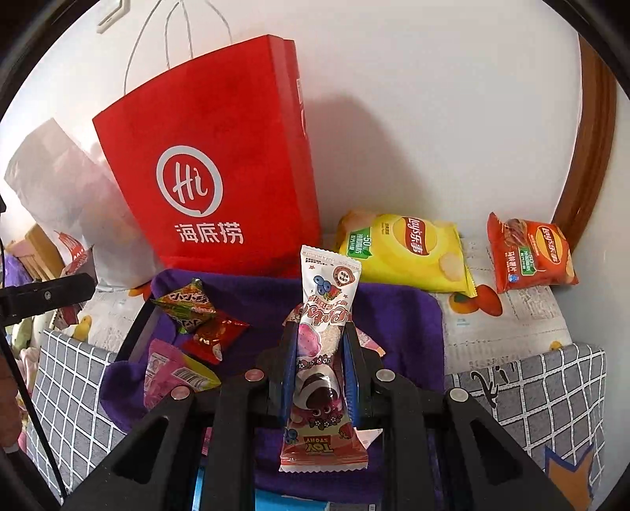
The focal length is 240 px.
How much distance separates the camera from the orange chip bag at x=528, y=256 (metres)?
Roughly 0.254 metres from the viewpoint.
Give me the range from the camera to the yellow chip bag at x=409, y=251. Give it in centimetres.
Around 27.4 centimetres.
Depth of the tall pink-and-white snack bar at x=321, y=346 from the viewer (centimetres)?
About 10.6 centimetres.
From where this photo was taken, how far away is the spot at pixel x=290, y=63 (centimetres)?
Around 15.5 centimetres.
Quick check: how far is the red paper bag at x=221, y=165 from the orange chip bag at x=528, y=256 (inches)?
Roughly 15.7 inches.
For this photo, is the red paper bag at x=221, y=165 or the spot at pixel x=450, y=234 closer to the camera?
I'd say the red paper bag at x=221, y=165.
